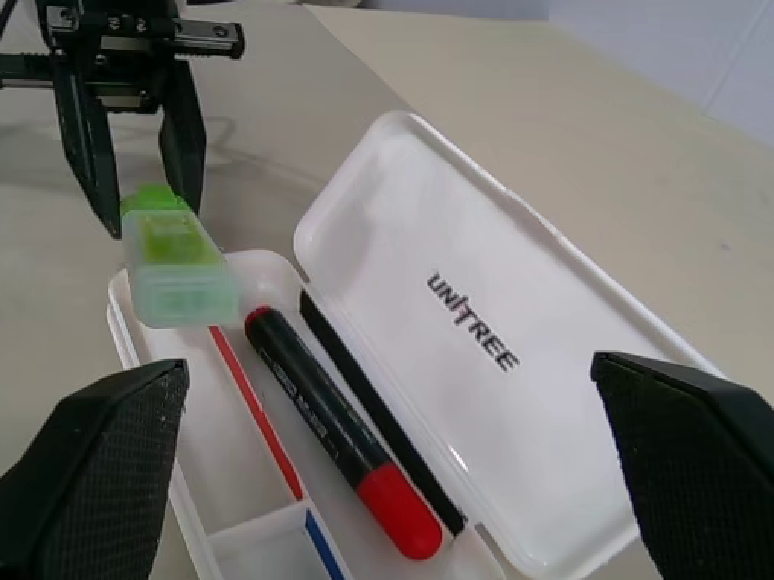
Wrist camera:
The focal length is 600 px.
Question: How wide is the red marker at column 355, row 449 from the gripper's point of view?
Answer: 1.8 centimetres.

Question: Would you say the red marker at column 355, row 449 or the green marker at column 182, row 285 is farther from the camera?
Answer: The red marker.

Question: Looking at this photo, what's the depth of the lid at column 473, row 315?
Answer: 23.3 centimetres.

